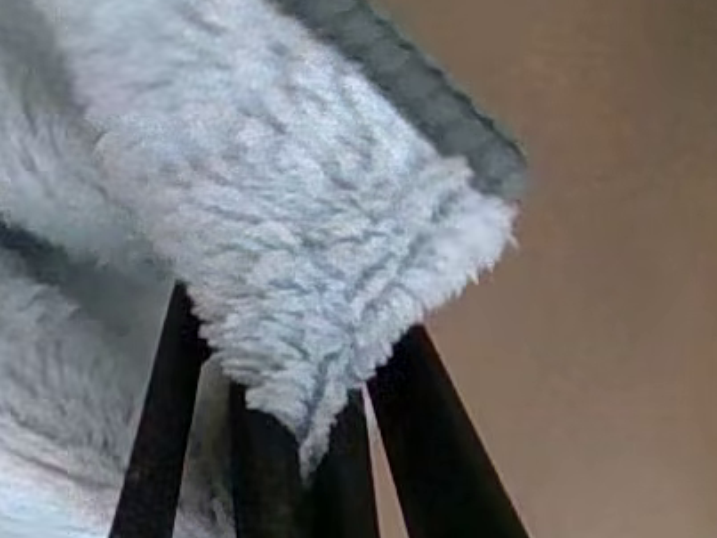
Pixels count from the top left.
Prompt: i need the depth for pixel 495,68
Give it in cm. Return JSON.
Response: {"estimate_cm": 29.3}

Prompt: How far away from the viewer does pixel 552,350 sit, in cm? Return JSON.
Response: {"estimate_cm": 31.1}

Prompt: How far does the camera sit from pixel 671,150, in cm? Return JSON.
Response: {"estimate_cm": 32.3}

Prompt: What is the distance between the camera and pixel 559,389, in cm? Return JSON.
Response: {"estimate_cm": 31.4}

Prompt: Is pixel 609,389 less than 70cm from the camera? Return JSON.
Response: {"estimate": true}

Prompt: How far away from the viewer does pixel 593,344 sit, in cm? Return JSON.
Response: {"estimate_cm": 31.8}

